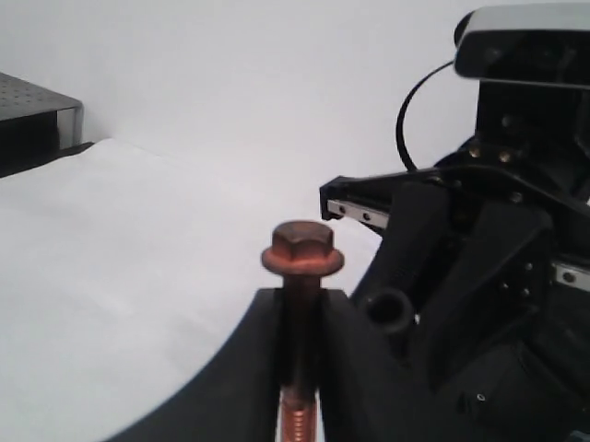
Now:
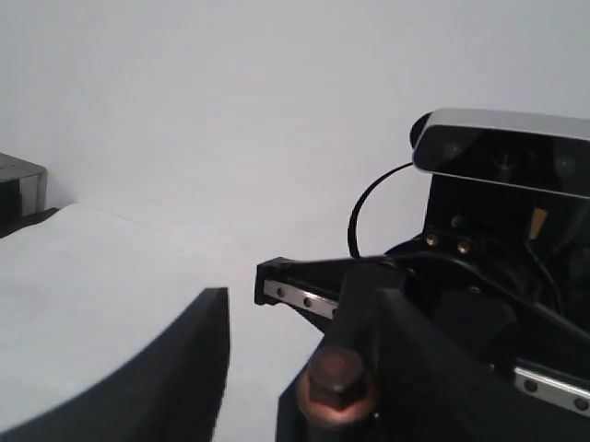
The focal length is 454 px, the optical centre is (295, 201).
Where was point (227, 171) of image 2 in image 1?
[259, 107]
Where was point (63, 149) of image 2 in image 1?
[97, 83]
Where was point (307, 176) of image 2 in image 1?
[340, 112]
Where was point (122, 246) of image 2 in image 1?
[155, 179]
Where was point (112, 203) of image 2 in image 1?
[145, 138]
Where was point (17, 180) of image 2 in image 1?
[55, 111]
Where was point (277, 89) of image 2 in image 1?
[312, 19]
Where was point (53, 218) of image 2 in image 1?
[90, 150]
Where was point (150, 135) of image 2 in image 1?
[183, 69]
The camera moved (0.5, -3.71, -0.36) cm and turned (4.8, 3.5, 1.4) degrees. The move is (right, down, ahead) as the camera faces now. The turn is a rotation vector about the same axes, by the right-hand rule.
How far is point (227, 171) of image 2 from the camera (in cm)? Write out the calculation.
Same point in image 1: (259, 107)
Lens distortion: small
Corrected for the turn = (259, 107) rotated by (-4.8, -3.5, -1.4) degrees = (230, 147)
Disparity in y = 147 - 171 = -24 px
Pixels from centre = 147 - 201 = -54 px
Depth = (focal length × move down - pixels from centre × move ahead) / disparity = (454 × (-3.71) - (-54) × (-0.36)) / (-24) = (-1684.34 - 19.44) / (-24) = -1703.78 / (-24) = 71.0 cm
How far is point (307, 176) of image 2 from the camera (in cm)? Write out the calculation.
Same point in image 1: (340, 112)
Lens distortion: small
Corrected for the turn = (340, 112) rotated by (-4.8, -3.5, -1.4) degrees = (310, 151)
Disparity in y = 151 - 176 = -25 px
Pixels from centre = 151 - 201 = -50 px
Depth = (focal length × move down - pixels from centre × move ahead) / disparity = (454 × (-3.71) - (-50) × (-0.36)) / (-25) = (-1684.34 - 18) / (-25) = -1702.34 / (-25) = 68.1 cm
